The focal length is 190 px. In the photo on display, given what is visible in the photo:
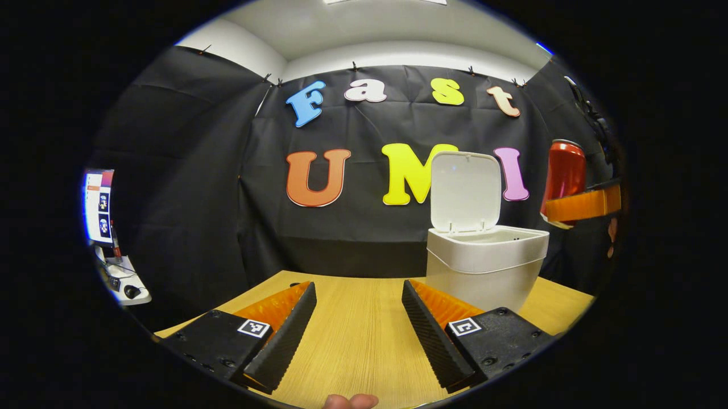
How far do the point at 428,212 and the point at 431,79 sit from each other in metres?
0.86

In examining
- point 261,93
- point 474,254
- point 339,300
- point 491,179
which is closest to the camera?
point 474,254

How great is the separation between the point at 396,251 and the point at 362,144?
1.772 feet

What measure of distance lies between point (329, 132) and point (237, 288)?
0.96 m

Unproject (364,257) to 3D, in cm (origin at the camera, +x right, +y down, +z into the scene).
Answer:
(1.0, 22.9, 70.5)

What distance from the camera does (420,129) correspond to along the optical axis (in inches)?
28.78

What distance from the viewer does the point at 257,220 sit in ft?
2.44

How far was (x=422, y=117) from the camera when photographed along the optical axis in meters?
0.73

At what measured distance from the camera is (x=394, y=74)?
0.76 meters

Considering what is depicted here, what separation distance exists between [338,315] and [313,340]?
12.6cm

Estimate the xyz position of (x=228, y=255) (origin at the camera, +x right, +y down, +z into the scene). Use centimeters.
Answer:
(-59.9, 24.5, 62.9)

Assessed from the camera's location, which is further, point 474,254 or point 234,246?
point 234,246

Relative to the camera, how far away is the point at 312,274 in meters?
0.72

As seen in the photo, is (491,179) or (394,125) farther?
(394,125)

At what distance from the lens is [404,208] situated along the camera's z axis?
28.32 inches

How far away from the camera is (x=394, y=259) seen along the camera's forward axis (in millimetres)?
692

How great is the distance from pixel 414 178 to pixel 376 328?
2.062ft

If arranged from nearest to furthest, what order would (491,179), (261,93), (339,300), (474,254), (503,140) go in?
(474,254) → (491,179) → (339,300) → (503,140) → (261,93)

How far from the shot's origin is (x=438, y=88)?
0.73 metres

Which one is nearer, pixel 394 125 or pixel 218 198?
pixel 218 198

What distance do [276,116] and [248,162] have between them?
33.4 cm

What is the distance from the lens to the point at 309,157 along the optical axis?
0.78m

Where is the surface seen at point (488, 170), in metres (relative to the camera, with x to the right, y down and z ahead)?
(0.289, -0.095, 0.332)
